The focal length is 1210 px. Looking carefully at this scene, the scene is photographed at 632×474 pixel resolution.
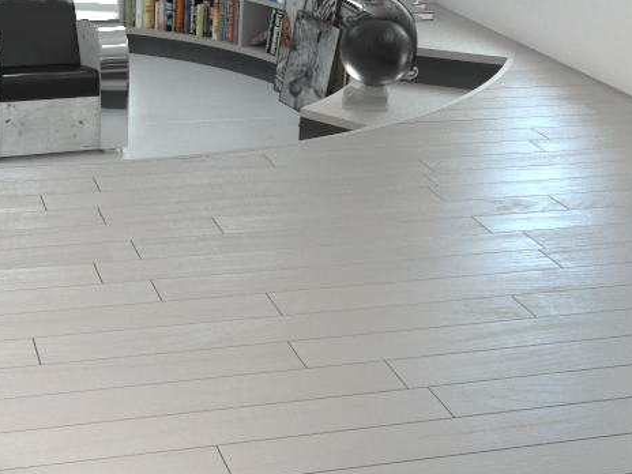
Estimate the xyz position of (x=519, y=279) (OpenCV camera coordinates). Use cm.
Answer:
(54, 11, 332)

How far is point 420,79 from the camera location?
18.9ft

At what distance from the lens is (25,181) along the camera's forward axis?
12.2ft

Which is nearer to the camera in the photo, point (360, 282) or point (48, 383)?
point (48, 383)

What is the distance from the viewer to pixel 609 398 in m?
2.76

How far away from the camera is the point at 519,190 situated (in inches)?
157

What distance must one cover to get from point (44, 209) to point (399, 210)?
1076 millimetres

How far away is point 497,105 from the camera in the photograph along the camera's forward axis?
4.88m

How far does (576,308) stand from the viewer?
3.18 meters

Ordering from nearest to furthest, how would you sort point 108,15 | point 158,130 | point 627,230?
point 627,230, point 158,130, point 108,15

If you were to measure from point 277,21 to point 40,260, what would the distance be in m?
4.48

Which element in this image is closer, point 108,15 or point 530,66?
point 530,66

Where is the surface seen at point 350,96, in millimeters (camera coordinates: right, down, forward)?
(150, -615, 5282)

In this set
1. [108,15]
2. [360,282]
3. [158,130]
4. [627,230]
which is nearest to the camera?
[360,282]

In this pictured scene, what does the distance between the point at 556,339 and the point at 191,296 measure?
0.90 m

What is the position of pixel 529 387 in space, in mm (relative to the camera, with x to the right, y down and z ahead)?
(469, 331, 2775)

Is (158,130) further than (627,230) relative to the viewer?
Yes

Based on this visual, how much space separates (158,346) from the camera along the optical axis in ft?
9.20

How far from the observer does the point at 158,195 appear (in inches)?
146

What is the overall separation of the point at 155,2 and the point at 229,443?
588 cm

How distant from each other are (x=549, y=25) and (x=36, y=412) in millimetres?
3838

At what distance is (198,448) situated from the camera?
243 centimetres

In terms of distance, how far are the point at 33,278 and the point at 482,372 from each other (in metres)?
1.15
